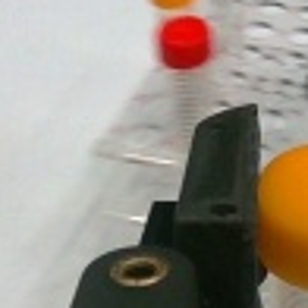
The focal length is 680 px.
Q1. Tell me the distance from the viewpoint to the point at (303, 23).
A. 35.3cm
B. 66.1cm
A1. A.

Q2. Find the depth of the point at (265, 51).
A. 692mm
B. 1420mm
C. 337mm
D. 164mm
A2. C.

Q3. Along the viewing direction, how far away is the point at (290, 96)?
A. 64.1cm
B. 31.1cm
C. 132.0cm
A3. B.

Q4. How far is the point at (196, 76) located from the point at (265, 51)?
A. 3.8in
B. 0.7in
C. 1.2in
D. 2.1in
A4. A.

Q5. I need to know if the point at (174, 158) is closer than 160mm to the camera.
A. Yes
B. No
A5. B.

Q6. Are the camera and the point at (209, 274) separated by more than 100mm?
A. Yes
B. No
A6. B.

